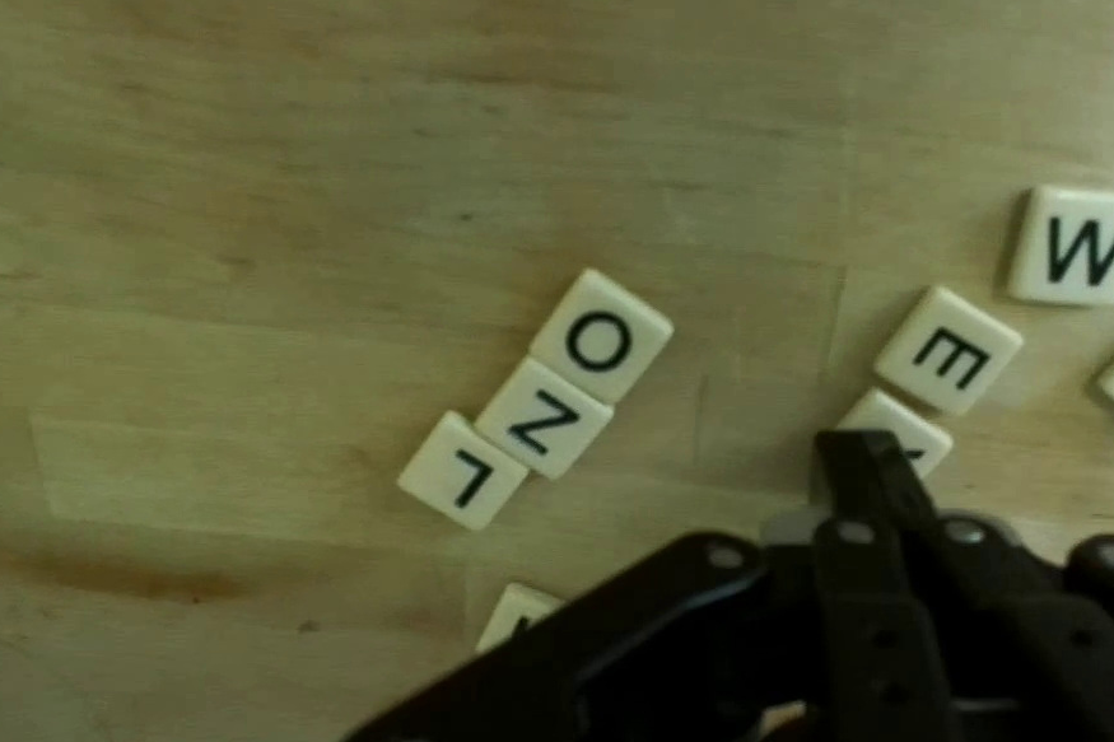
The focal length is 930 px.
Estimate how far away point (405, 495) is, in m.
0.180
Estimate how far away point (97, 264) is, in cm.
16.0
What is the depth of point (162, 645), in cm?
19.9
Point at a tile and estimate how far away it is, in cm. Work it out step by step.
Position in the image: (604, 336)
Opposite edges: (572, 383), (632, 294)
Size in pixels = sqrt((632 - 572)^2 + (383 - 294)^2) = 107 px
True size ≈ 1.9 cm
Distance from the camera = focal length * true size / size in pixels = 930 * 1.9 / 107 = 16.5 cm
